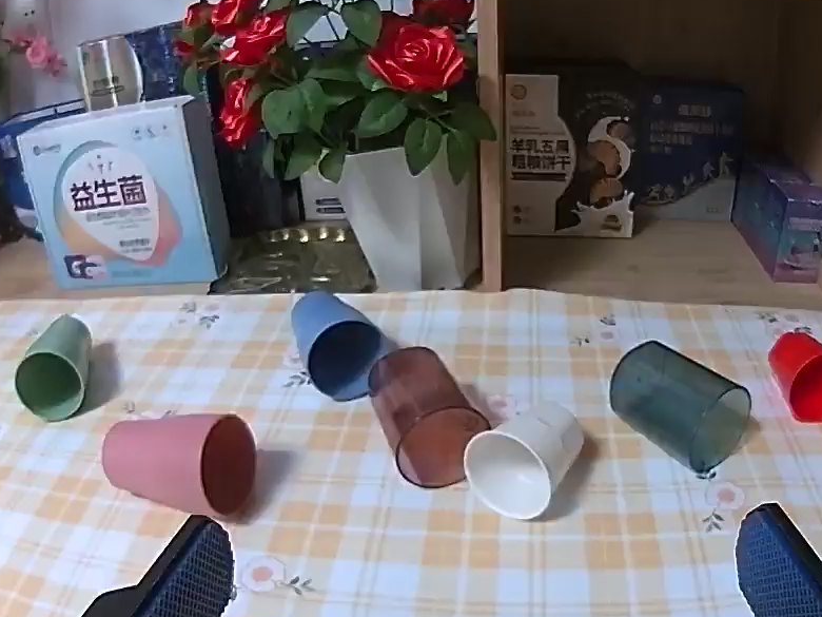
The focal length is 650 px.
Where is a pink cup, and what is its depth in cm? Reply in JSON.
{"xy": [193, 463], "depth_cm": 38.9}
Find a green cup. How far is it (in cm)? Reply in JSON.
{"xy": [53, 372], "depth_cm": 53.2}
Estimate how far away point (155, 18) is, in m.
0.863
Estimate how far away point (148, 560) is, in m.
0.395
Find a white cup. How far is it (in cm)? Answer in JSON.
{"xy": [515, 467], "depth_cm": 44.5}
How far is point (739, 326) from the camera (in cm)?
63.4
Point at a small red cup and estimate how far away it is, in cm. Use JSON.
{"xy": [814, 377], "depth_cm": 51.6}
